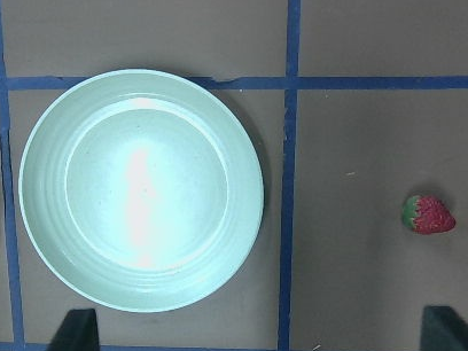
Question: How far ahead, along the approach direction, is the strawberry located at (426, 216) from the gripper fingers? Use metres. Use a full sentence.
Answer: In the gripper's forward direction, the gap from the tips to the strawberry located at (426, 216) measures 0.256 metres.

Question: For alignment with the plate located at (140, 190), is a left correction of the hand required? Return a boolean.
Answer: true

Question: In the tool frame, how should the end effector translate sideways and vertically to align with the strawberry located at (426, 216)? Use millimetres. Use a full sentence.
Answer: The alignment correction needed for the strawberry located at (426, 216) in the gripper frame is 142 millimetres right and 35 millimetres down.

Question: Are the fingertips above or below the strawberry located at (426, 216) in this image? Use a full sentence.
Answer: In the image, the fingertips are below the strawberry located at (426, 216).

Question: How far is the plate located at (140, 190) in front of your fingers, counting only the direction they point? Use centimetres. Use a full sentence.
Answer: The forward distance from the fingertips along the approach axis to the plate located at (140, 190) is 28.4 centimetres.

